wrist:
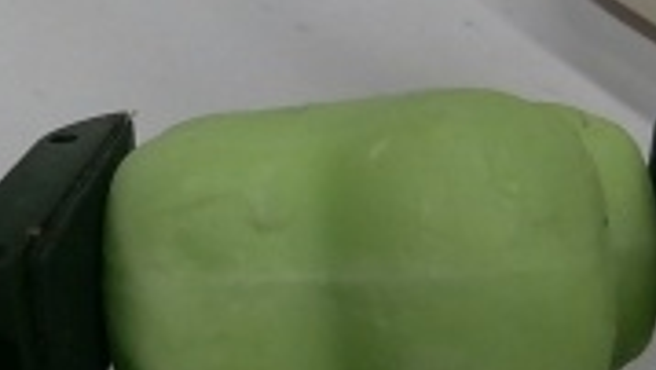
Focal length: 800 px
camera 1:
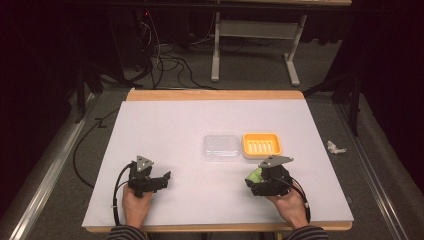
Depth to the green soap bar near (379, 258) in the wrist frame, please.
7.2 cm
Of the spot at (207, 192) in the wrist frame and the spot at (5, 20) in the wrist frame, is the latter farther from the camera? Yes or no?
yes
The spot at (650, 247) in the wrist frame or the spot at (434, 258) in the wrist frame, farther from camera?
the spot at (650, 247) in the wrist frame
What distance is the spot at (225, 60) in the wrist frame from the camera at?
17.5 cm
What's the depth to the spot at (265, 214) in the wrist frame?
7.6 cm
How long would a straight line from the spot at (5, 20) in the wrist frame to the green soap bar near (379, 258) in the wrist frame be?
13.8 cm
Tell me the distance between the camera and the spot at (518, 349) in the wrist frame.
7.0 cm
